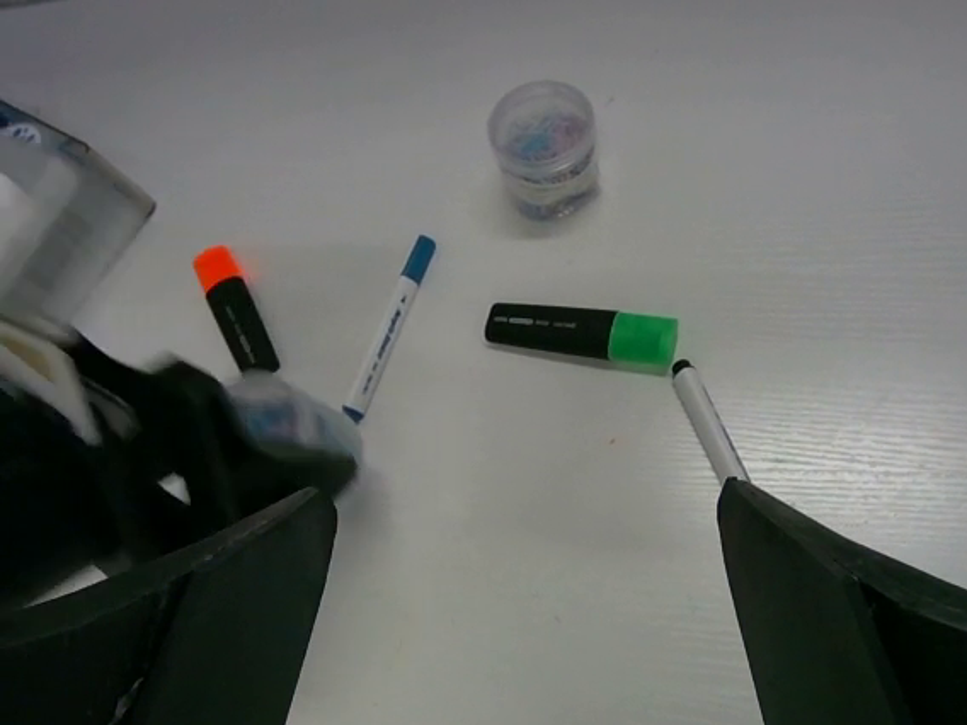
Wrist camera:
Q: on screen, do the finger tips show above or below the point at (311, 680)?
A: In the shot, the finger tips are above the point at (311, 680).
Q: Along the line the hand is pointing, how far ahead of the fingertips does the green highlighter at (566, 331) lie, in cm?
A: I'd say 18.1 centimetres.
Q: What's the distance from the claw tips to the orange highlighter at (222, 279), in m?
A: Distance is 0.362 metres.
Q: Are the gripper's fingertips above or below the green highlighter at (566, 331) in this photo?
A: In the photo, the gripper's fingertips are below the green highlighter at (566, 331).
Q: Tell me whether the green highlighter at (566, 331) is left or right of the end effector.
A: It's right for the green highlighter at (566, 331).
